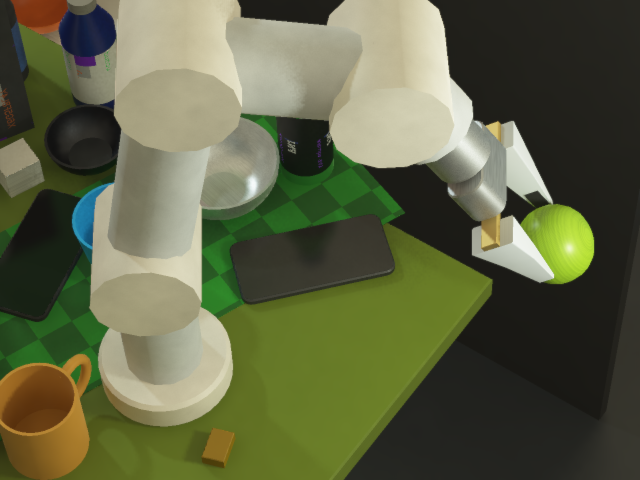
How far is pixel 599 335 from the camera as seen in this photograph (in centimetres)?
238.3

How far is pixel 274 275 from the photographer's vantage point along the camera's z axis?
5.997 feet

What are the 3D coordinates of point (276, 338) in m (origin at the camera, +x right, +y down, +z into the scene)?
(-0.043, 0.097, 1.793)

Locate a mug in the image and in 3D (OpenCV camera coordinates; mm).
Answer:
(40, 410), at (-268, 164, 1746)

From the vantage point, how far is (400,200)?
2451 mm

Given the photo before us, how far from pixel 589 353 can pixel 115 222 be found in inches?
40.95

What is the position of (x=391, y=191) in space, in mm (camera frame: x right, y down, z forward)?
(96, -65, 2449)

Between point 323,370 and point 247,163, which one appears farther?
point 247,163

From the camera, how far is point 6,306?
5.956 ft

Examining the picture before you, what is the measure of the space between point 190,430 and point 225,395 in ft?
0.165

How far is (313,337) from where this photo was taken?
1.792m

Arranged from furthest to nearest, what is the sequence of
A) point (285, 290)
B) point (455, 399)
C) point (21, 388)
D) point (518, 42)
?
point (455, 399), point (518, 42), point (285, 290), point (21, 388)

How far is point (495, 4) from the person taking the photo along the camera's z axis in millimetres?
2045

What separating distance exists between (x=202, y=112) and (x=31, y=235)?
0.531 m

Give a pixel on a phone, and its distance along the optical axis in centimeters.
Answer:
[39, 257], 185.1 centimeters

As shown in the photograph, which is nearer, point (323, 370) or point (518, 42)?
point (323, 370)

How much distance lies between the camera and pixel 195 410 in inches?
67.85

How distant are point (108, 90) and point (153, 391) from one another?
0.390m

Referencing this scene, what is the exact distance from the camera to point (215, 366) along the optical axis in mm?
1733
